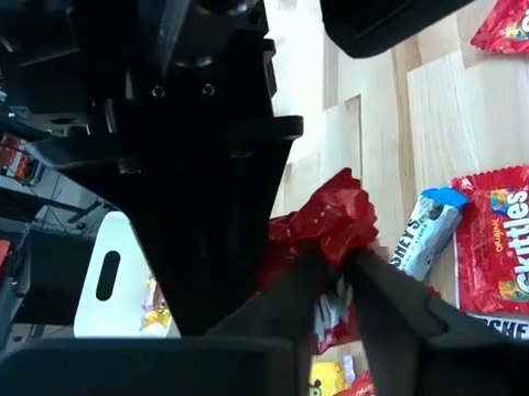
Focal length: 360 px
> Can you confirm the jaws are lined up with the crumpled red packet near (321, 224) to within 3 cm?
Yes.
